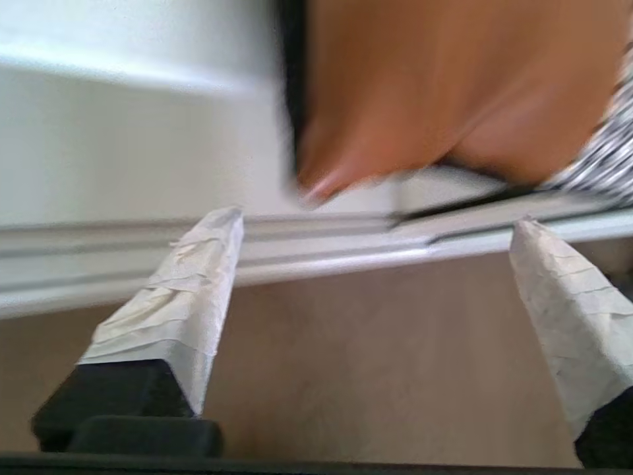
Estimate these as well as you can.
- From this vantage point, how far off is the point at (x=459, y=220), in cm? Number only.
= 76.9
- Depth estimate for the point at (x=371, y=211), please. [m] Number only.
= 0.901
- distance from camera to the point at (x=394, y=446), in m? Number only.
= 0.915
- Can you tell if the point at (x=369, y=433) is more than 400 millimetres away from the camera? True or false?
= True.
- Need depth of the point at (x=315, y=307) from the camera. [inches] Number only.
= 34.2
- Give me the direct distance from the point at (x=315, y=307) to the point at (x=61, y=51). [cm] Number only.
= 72.9
